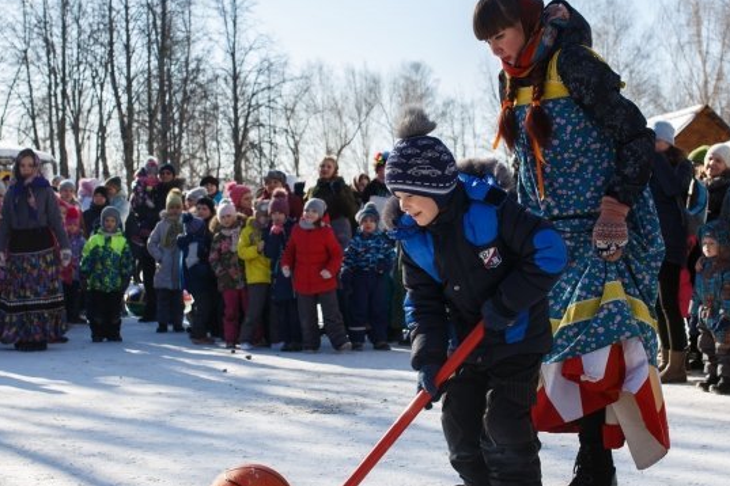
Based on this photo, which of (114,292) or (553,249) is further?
(114,292)

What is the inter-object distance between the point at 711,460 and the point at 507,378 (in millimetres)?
1916

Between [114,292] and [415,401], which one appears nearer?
[415,401]

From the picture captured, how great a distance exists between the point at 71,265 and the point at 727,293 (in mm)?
7879

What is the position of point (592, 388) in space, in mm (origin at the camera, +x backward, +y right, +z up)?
(-4148, 894, -575)

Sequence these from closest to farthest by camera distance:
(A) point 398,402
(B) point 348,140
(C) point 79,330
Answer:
(A) point 398,402
(C) point 79,330
(B) point 348,140

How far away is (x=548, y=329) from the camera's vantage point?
152 inches

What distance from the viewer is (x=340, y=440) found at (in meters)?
5.81

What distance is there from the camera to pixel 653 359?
419 centimetres

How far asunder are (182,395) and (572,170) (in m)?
4.27

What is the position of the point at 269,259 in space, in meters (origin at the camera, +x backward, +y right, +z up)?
(-10.87, -0.97, -0.17)

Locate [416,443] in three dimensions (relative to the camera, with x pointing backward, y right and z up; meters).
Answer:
(-5.73, 0.28, -1.08)

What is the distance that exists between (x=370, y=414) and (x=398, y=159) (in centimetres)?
322

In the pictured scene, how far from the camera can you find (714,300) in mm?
7610

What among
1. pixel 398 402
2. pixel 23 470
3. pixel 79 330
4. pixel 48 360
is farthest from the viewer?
pixel 79 330

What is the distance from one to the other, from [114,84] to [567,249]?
1406 inches

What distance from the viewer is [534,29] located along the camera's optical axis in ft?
13.4

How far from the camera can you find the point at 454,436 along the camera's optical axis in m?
3.99

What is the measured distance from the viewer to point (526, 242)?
3663 mm

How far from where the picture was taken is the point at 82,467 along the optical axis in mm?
5295

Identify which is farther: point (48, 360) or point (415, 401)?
point (48, 360)

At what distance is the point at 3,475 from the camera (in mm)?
5164

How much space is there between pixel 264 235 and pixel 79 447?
211 inches
